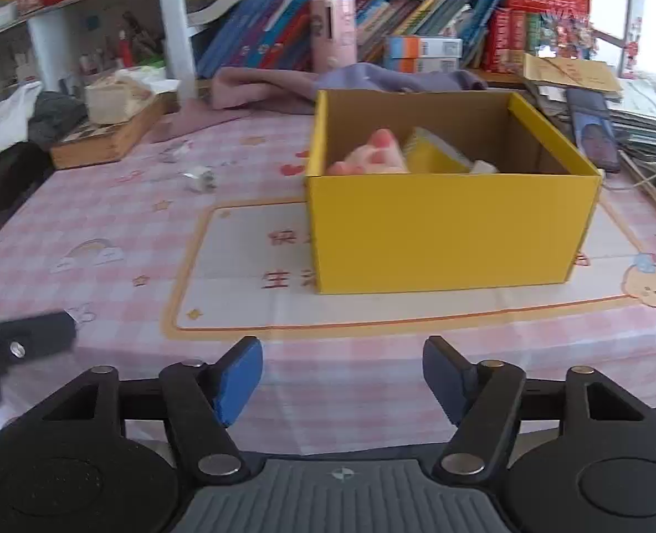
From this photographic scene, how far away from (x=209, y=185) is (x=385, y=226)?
0.958 feet

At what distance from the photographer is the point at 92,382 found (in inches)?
3.07

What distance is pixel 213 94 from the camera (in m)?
0.648

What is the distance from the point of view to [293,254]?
1.338 feet

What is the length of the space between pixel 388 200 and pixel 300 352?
0.133 meters

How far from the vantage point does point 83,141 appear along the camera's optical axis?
590 millimetres

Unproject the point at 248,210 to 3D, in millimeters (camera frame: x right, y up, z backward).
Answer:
(-92, 64, -471)

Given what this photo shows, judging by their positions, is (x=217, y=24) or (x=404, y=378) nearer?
(x=404, y=378)

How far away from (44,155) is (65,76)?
0.292 m

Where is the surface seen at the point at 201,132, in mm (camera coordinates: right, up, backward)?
(-220, 228, -666)

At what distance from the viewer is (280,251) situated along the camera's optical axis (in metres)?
0.413

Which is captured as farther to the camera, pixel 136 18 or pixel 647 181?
pixel 136 18

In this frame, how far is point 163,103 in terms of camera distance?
76.7 cm

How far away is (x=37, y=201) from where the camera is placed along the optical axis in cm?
54.3

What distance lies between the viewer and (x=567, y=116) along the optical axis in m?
0.569

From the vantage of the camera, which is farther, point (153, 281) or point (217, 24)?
point (217, 24)

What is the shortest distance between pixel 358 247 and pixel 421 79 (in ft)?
1.613

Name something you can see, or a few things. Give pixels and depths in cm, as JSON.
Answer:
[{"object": "yellow cardboard box", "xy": [451, 232], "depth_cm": 31.2}, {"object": "yellow packet", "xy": [435, 154], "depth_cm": 41.6}, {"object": "tissue pack", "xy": [107, 104], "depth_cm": 59.5}, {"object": "pink checked tablecloth", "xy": [122, 221], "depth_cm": 47.3}, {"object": "pink paw-shaped toy", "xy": [374, 154], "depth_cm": 40.5}, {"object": "white plug adapter", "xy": [200, 179], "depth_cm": 50.0}]
